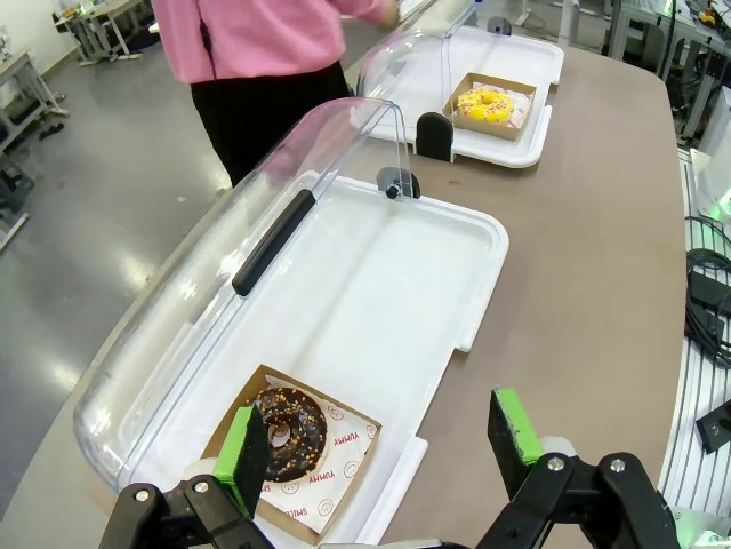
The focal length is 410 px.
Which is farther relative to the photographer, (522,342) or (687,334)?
(687,334)

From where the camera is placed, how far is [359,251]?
1.679 feet

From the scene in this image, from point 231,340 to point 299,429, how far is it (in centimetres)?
15.6

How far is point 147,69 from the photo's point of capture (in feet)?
10.461

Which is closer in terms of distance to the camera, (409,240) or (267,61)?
(409,240)

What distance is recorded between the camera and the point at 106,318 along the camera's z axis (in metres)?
1.638

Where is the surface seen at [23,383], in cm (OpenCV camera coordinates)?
(-166.8, 50.5, 148.1)

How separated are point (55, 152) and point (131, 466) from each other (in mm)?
3605

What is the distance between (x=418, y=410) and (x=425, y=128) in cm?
38.7

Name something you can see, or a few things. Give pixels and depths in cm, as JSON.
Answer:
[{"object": "chocolate donut", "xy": [286, 432], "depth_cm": 37.2}]

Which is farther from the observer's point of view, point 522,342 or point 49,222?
point 49,222

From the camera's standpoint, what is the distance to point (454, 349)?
42.9cm

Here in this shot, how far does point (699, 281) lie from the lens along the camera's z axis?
0.562 meters

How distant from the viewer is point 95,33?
3423 mm

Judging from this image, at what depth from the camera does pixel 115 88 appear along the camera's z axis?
121.38 inches

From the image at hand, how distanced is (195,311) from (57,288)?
7.042 feet

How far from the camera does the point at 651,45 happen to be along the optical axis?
1.718 metres

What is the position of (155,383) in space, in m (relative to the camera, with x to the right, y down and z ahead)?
(-0.146, 0.072, 0.258)
